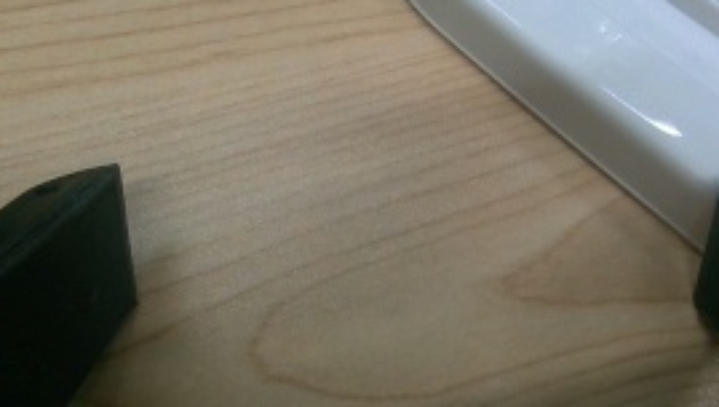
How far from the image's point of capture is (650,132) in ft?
0.320

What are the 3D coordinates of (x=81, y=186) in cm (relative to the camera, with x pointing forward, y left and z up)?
(7.5, 3.6, 0.2)

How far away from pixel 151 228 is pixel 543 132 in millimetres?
74

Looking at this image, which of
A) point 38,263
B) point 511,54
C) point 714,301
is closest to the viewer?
point 38,263

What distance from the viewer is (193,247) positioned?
3.94 inches

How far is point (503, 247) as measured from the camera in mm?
101

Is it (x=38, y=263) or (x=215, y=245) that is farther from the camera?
(x=215, y=245)

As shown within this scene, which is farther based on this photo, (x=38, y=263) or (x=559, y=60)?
(x=559, y=60)

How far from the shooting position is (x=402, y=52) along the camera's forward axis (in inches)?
4.52

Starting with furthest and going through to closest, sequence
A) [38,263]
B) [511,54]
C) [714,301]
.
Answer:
[511,54] → [714,301] → [38,263]

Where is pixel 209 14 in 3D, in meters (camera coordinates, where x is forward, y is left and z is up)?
(0.118, 0.031, 0.039)

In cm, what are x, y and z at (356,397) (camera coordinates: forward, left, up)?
(9.2, 0.0, -3.0)

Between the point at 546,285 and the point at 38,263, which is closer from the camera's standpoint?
the point at 38,263

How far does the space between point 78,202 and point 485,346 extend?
64 millimetres

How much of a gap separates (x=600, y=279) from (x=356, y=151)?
0.157ft

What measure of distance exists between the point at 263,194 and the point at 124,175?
0.084ft

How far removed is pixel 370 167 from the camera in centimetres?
10.6

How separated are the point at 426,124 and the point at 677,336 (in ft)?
0.182

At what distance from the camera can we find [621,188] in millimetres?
105

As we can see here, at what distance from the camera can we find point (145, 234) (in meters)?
0.101

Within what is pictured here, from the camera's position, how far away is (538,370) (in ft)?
0.306

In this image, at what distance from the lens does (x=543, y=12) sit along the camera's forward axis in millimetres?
106

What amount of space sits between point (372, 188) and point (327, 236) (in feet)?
0.039
